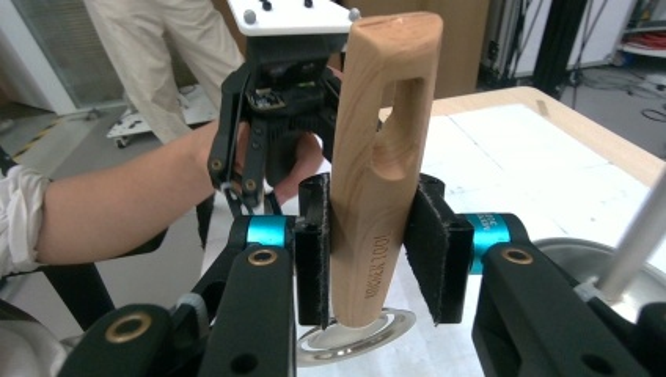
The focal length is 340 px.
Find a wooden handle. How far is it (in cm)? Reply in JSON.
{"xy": [395, 43], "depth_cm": 6.5}
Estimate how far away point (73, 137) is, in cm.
209.5
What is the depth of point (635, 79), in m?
2.01
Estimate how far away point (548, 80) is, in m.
1.28
